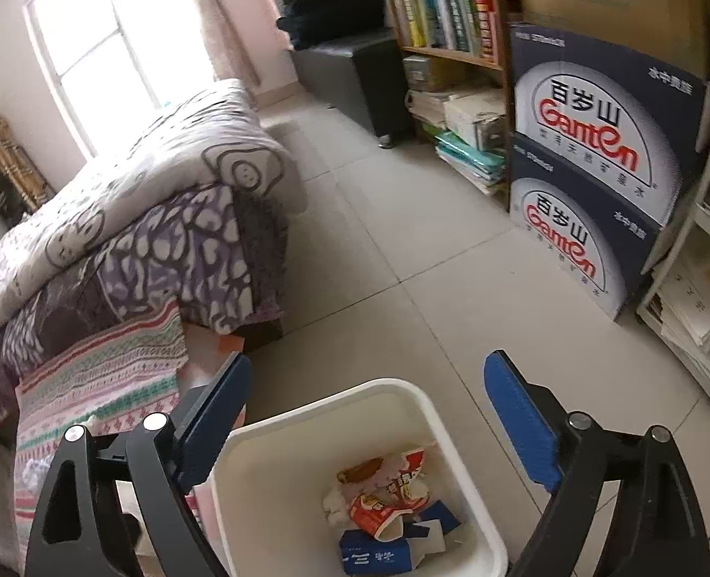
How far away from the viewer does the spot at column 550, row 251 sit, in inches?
24.0 in.
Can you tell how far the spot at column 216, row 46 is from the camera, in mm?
1543 mm.
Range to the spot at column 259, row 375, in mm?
639 mm.
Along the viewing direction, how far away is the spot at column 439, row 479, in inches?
15.5 in.
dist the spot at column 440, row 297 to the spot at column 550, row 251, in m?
0.272 m.
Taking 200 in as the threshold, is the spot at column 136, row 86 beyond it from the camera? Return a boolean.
False
